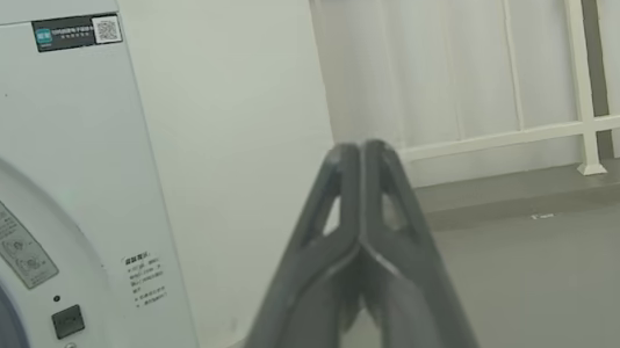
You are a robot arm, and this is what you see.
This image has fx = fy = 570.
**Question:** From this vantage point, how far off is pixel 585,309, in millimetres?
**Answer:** roughly 1188 mm

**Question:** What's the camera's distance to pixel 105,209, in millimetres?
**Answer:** roughly 499 mm

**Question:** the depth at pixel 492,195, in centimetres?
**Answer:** roughly 178.7 cm

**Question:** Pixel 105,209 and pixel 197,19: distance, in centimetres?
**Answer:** roughly 70.4 cm

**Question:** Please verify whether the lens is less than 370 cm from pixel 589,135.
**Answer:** yes

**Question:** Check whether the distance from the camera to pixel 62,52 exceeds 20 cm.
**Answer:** yes

